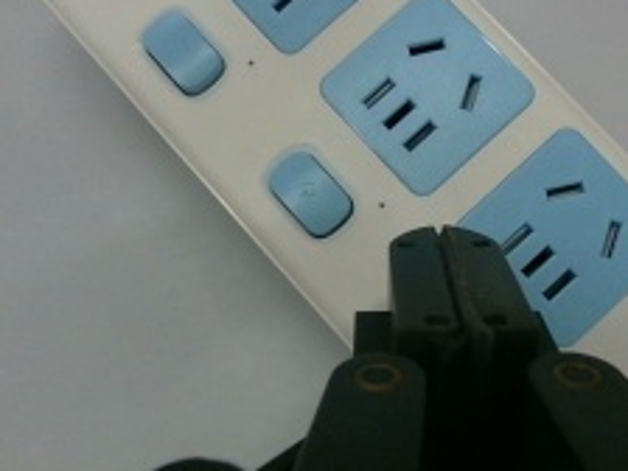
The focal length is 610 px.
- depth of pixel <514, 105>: 0.12 m.
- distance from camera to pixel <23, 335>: 0.17 m.
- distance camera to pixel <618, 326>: 0.12 m.
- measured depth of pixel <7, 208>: 0.17 m.
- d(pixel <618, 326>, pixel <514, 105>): 0.05 m.
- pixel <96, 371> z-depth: 0.16 m.
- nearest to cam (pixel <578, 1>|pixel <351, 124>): Pixel <351, 124>.
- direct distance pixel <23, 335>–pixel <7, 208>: 0.03 m.
